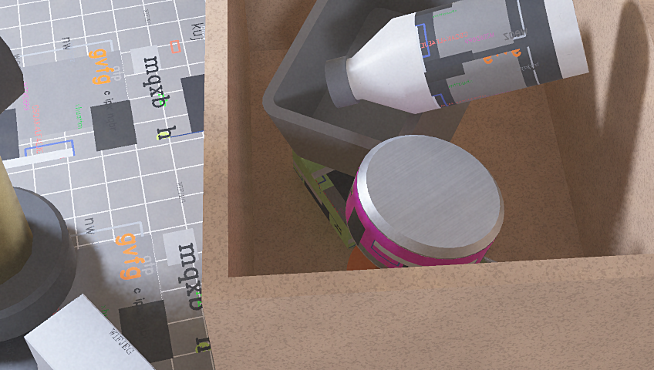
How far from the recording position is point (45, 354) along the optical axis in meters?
0.552

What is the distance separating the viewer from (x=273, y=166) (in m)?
0.829

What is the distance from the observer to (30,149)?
2.779ft

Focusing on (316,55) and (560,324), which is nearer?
(560,324)

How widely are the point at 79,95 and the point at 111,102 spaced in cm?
2.8

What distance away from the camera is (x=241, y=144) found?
2.295 ft

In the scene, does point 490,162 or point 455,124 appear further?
point 490,162

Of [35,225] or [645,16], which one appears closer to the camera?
[645,16]

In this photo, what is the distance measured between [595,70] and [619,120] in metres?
0.060

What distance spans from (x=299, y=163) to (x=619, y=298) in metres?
0.329

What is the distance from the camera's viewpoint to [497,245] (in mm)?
783

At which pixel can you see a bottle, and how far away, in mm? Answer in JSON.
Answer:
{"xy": [461, 55], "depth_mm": 620}

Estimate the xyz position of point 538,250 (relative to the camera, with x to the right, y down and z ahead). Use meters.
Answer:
(0.152, 0.047, 0.780)

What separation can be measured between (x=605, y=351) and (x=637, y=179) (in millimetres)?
122

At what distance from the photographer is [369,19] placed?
2.585ft

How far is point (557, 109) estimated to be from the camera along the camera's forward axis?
83.3 centimetres

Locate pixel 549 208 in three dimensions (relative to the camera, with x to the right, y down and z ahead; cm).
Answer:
(16.4, 1.7, 80.2)

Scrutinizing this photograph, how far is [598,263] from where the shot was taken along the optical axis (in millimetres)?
517
